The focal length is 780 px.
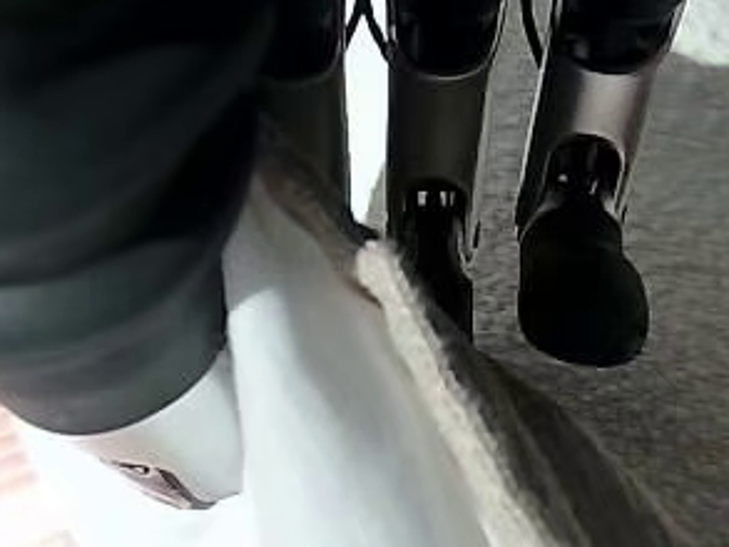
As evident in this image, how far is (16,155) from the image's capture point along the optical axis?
68 mm

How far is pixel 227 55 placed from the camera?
0.079 m

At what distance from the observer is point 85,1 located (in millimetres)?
65

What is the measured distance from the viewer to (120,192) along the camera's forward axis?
0.077 meters

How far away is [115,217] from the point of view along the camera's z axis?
78 mm

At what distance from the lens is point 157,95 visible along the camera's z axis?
0.245 feet

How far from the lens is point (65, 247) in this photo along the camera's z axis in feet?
0.251

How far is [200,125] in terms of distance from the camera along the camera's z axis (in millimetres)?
82

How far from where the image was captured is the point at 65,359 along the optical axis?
8.1 cm
